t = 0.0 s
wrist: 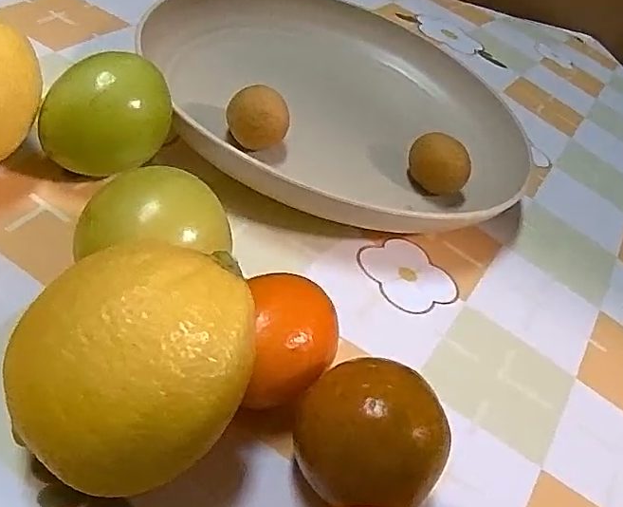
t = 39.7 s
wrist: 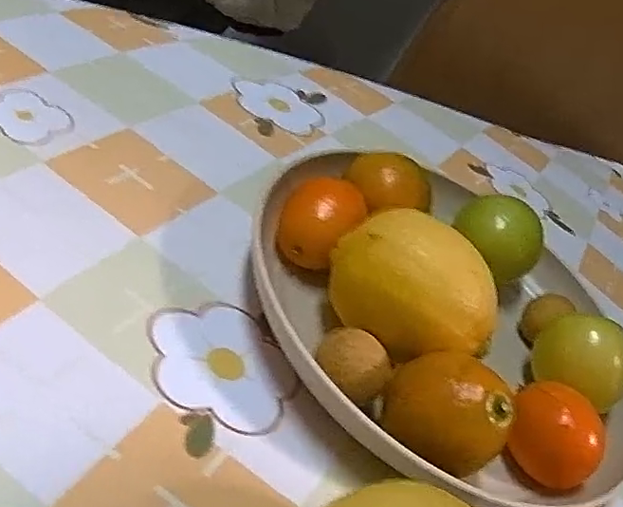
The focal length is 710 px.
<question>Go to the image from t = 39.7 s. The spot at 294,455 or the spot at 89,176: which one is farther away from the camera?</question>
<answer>The spot at 89,176 is farther.</answer>
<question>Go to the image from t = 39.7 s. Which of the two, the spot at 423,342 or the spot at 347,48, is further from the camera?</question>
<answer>It's the spot at 347,48.</answer>
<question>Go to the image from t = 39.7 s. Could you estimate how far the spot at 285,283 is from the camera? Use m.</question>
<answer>It's about 0.279 m away.</answer>
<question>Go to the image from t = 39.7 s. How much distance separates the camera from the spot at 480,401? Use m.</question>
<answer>Close to 0.221 m.</answer>
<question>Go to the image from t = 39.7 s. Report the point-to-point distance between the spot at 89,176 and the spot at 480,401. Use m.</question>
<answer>0.179 m or so.</answer>
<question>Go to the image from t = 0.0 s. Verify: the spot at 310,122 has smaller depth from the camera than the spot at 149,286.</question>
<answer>No.</answer>
